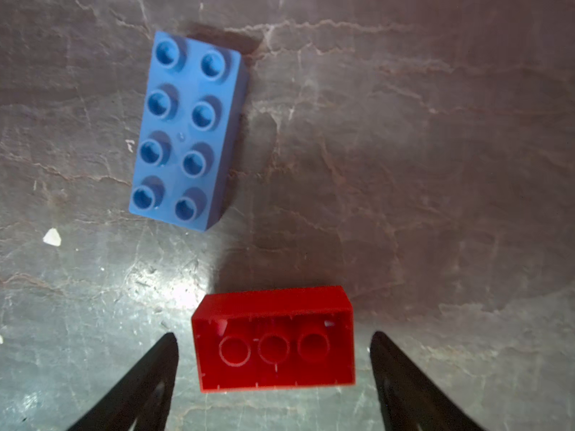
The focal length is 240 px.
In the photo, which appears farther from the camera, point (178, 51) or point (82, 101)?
point (82, 101)

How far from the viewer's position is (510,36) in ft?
0.337

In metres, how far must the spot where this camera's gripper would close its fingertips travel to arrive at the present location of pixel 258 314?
0.014

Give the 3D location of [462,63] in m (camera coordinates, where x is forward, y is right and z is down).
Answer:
(0.104, 0.073, -0.059)

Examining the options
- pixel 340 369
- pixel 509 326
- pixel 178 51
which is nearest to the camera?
pixel 178 51

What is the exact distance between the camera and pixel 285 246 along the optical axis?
0.376ft

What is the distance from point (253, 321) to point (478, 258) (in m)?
0.106

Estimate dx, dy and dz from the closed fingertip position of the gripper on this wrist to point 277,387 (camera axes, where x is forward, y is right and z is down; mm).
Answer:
(5, 0, 18)

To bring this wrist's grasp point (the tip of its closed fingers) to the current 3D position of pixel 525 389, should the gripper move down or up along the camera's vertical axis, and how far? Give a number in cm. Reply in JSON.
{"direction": "down", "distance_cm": 3.2}

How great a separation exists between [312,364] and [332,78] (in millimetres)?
113

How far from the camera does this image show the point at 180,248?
114 millimetres

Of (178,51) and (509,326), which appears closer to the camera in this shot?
(178,51)

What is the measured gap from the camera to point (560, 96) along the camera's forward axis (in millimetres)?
107

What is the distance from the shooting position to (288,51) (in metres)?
0.101

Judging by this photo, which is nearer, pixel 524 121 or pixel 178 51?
pixel 178 51

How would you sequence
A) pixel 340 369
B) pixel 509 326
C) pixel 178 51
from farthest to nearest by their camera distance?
pixel 509 326
pixel 340 369
pixel 178 51

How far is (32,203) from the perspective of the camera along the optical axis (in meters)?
0.109

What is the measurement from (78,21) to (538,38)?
0.193 meters

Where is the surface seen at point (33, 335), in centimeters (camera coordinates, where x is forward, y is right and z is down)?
(11.9, -13.3, 5.9)

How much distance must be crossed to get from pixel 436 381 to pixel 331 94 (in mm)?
139

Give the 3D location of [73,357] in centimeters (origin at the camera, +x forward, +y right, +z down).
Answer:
(12.2, -11.3, 6.9)

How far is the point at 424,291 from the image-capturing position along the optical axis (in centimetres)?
11.9

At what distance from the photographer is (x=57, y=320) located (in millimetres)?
118

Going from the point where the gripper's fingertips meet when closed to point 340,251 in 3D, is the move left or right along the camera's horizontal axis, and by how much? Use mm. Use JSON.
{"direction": "right", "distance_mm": 30}

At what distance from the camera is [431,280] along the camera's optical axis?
0.389 feet

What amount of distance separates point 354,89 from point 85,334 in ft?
0.563

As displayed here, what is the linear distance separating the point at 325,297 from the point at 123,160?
0.107 metres
